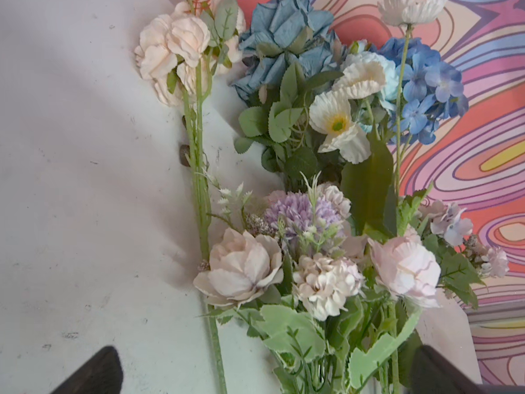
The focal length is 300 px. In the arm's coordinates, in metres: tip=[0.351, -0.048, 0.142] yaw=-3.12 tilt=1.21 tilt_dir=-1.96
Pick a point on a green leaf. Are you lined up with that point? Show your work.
Green leaf: pixel (252, 117)
Spot straight below the gripper: (94, 382)
Offset right in the image ≈ 0.073 m
Offset up in the image ≈ 0.216 m
Image right, in the arm's axes = (cos(yaw), sin(yaw)) = (cos(-3.12), sin(-3.12)) = (-1.000, -0.022)
Image up, in the arm's axes = (-sin(yaw), cos(yaw)) = (0.022, -1.000)
Move = offset right × image right + offset up × image up = 0.073 × (-1.000, -0.022) + 0.216 × (0.022, -1.000) = (-0.068, -0.218) m
New position = tip + move = (0.351, -0.048) + (-0.068, -0.218) = (0.283, -0.266) m
Length of the move = √((-0.068)² + (-0.218)²) = 0.228 m
Lined up (within 0.02 m)? 0.228 ≥ 0.02, so no
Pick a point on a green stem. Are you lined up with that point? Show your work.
Green stem: pixel (410, 26)
Spot straight below the gripper: (94, 382)
Offset right in the image ≈ 0.144 m
Offset up in the image ≈ 0.283 m
Image right, in the arm's axes = (cos(yaw), sin(yaw)) = (cos(-3.12), sin(-3.12)) = (-1.000, -0.022)
Image up, in the arm's axes = (-sin(yaw), cos(yaw)) = (0.022, -1.000)
Move = offset right × image right + offset up × image up = 0.144 × (-1.000, -0.022) + 0.283 × (0.022, -1.000) = (-0.138, -0.286) m
New position = tip + move = (0.351, -0.048) + (-0.138, -0.286) = (0.213, -0.334) m
Length of the move = √((-0.138)² + (-0.286)²) = 0.318 m
Lined up (within 0.02 m)? 0.318 ≥ 0.02, so no
